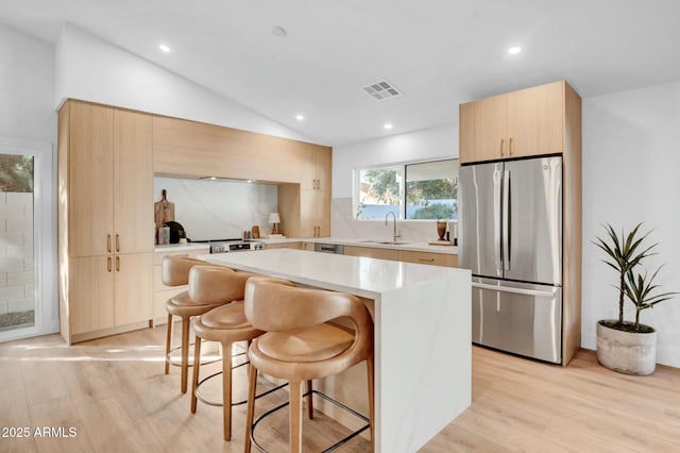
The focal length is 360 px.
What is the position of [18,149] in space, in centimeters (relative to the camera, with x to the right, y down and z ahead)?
(-327, -78, 362)

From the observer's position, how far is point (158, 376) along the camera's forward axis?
2.72 meters

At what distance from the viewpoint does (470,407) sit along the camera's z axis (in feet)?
7.41

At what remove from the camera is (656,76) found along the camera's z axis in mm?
2834

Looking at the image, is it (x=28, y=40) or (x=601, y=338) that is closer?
(x=601, y=338)

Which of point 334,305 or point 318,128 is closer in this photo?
point 334,305

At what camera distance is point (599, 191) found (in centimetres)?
322

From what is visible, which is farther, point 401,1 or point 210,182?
point 210,182

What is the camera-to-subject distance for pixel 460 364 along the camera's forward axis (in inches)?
82.0

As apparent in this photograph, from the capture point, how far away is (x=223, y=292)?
2014 millimetres

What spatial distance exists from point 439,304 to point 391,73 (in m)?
2.42

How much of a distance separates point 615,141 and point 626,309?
1474 mm

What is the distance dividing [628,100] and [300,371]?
3.54 metres

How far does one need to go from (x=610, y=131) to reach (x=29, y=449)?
15.4ft

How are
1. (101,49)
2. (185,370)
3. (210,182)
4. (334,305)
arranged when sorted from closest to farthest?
(334,305) < (185,370) < (101,49) < (210,182)

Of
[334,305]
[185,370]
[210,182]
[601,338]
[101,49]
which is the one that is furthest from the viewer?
[210,182]

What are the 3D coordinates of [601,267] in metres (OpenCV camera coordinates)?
(2.37, 0.37, 3.22)

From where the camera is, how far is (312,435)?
1.99 metres

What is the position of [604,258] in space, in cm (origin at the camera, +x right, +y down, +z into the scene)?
(238, 29, 320)

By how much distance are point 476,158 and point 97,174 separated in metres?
3.71

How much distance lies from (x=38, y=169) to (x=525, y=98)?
4823 millimetres

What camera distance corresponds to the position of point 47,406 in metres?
2.29

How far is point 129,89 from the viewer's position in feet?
12.1
